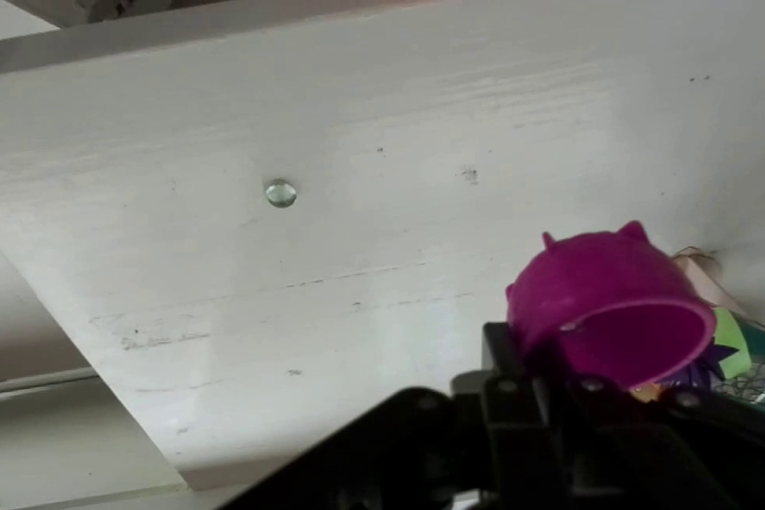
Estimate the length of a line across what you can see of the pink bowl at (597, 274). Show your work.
True span ≈ 5.1 cm
Edge pixels: (507, 322), (699, 295)
Span in pixels = √((699 − 507)² + (322 − 295)²) = 194 px
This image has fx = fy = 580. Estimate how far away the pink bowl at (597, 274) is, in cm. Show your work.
Distance = focal length × true span ÷ span in pixels = 580 × 5.1 ÷ 194 = 15.2 cm
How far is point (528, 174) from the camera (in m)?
0.386
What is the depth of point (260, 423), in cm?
54.0
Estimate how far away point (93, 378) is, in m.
0.747
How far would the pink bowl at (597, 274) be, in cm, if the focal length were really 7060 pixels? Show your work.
Distance = focal length × true span ÷ span in pixels = 7060 × 5.1 ÷ 194 = 185.6 cm
